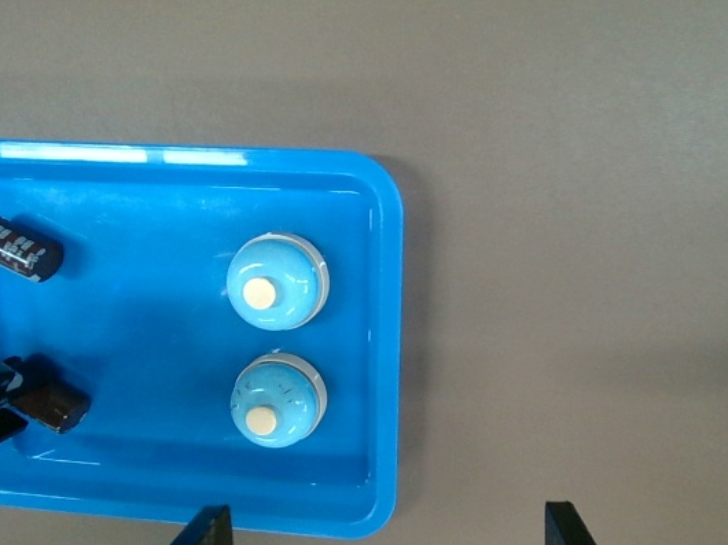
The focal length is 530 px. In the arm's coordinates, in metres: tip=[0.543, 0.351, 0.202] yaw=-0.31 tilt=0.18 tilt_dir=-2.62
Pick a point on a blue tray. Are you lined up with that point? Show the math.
Blue tray: pixel (135, 317)
Going straight down, the gripper lands at: (441, 332)
Error right in the picture ≈ -0.218 m
Error up in the picture ≈ 0.007 m
Picture right, in the arm's axes = (cos(yaw), sin(yaw)) = (cos(-0.31), sin(-0.31)) = (0.952, -0.305)
Picture up, in the arm's axes = (-sin(yaw), cos(yaw)) = (0.305, 0.952)
Move = error right × picture right + error up × picture up = -0.218 × (0.952, -0.305) + 0.007 × (0.305, 0.952) = (-0.205, 0.073) m
Target = tip + move = (0.543, 0.351) + (-0.205, 0.073) = (0.338, 0.424) m
Length of the move = √((-0.205)² + 0.073²) = 0.218 m
Lined up (within 0.02 m)? 0.218 ≥ 0.02, so no
